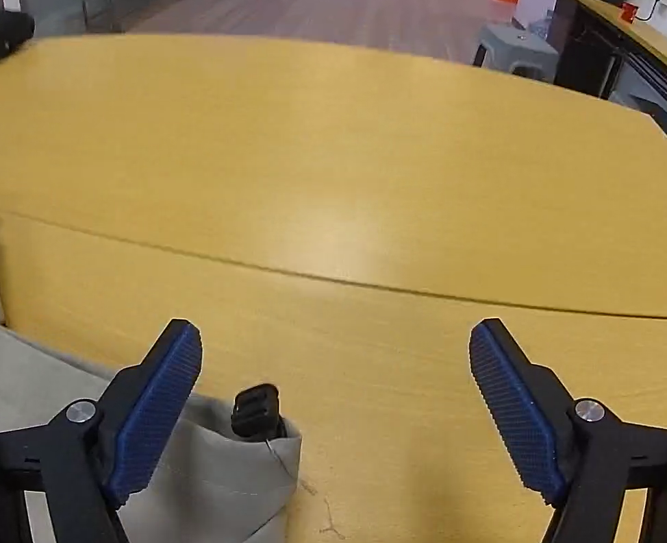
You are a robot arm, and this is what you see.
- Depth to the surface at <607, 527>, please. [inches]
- ~1.8 inches
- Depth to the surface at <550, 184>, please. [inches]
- ~12.4 inches
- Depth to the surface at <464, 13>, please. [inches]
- ~123.2 inches
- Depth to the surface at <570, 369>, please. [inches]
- ~8.0 inches
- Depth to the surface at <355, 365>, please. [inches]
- ~8.0 inches
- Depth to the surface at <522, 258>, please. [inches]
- ~10.1 inches
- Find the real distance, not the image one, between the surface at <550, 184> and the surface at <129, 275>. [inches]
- ~12.6 inches
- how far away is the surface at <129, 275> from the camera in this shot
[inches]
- ~8.9 inches
